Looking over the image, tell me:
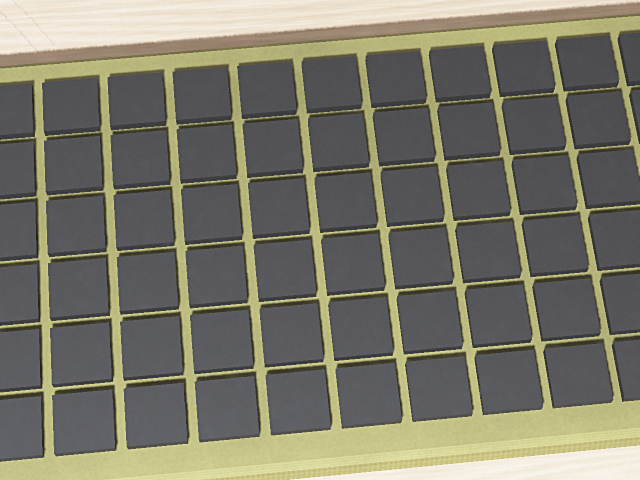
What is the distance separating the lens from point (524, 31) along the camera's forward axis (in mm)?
433

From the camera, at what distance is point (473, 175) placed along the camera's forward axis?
0.411 meters

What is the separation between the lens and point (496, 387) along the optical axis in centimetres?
38.7

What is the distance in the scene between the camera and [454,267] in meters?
0.403

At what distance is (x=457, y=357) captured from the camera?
0.390 metres

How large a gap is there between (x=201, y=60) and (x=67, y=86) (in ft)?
0.131

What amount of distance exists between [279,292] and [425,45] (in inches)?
3.57

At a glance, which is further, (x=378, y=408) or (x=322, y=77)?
(x=322, y=77)

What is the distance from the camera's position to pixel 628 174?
1.351 ft

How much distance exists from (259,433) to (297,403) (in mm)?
13

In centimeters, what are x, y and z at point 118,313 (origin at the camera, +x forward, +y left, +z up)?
(39.7, 5.5, -2.0)

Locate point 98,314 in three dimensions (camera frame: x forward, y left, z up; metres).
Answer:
(0.395, 0.061, -0.020)

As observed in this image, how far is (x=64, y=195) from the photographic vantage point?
0.410 m

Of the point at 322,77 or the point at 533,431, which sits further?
the point at 322,77

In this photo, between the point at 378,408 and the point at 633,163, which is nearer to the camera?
the point at 378,408

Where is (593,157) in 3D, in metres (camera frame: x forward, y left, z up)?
(0.414, -0.078, 0.024)

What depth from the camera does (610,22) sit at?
0.435 meters

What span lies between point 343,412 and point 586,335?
70mm

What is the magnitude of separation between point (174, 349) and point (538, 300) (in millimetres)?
100

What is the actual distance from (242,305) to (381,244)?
4.3 cm

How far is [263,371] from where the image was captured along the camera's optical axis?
1.283 ft
